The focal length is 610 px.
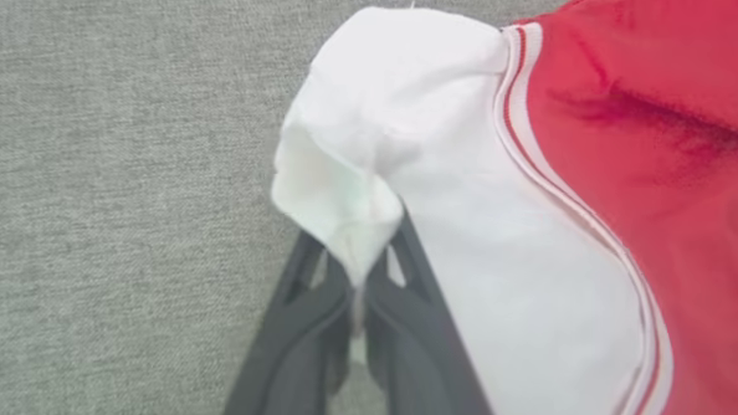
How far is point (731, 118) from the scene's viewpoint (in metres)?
0.21

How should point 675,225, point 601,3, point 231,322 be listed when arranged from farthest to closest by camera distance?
point 601,3
point 675,225
point 231,322

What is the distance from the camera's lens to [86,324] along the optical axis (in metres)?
0.17

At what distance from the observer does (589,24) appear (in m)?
0.21

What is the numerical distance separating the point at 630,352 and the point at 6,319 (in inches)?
6.90

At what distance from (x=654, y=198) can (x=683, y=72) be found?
0.05 m

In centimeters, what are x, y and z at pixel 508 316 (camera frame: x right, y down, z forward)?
(4.1, 3.1, 17.9)

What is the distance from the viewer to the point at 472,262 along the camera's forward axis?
18.1cm

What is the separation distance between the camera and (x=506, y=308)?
0.18m

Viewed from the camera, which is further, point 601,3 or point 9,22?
point 601,3

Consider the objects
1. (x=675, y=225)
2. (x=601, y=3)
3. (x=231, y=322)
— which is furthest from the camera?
(x=601, y=3)

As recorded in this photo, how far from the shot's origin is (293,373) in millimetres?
71

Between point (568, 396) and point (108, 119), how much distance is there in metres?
0.16

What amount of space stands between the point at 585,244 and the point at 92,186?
15.0 cm

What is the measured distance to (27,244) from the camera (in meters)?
0.17

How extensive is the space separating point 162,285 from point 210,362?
0.03 metres

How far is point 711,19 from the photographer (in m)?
0.24

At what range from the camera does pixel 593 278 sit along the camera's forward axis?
0.19 m

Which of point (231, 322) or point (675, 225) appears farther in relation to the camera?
point (675, 225)

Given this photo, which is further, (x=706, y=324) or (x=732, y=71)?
(x=732, y=71)

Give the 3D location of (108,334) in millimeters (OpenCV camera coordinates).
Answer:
(-70, 34, 170)

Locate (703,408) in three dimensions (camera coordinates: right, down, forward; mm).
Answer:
(100, 60, 181)

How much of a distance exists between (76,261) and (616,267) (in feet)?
0.52
